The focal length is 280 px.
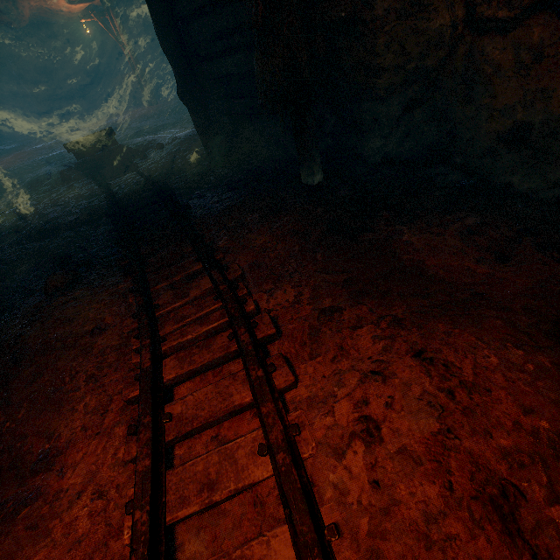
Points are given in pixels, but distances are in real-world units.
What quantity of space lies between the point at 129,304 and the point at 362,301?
2.20 m

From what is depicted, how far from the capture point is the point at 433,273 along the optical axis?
235 cm

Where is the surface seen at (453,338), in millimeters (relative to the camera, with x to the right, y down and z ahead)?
(1032, 346, 1663)

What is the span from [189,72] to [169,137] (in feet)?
13.8

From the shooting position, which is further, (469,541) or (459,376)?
(459,376)

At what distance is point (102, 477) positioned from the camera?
1.68 metres

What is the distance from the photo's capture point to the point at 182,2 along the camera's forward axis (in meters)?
4.10

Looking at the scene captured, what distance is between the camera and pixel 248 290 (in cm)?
267

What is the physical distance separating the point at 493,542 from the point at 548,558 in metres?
0.17

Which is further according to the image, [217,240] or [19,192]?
[19,192]

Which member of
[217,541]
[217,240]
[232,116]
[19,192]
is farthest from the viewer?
[19,192]

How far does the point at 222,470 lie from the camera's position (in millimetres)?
1474

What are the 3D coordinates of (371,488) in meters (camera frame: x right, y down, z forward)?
(0.41, 0.93, 1.25)

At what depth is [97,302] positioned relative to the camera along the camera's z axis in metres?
2.82

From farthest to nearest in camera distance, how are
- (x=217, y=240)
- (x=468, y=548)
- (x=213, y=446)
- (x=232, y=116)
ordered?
1. (x=232, y=116)
2. (x=217, y=240)
3. (x=213, y=446)
4. (x=468, y=548)

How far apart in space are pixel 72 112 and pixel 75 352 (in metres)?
25.9

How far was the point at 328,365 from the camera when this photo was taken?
1863mm

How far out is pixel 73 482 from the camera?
1681 millimetres

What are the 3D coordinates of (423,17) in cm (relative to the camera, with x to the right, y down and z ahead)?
(136, -249, 265)

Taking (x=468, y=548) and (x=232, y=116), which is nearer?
(x=468, y=548)

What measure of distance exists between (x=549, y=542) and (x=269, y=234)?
9.17ft

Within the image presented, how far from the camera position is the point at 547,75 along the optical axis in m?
2.23

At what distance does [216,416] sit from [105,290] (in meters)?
2.09
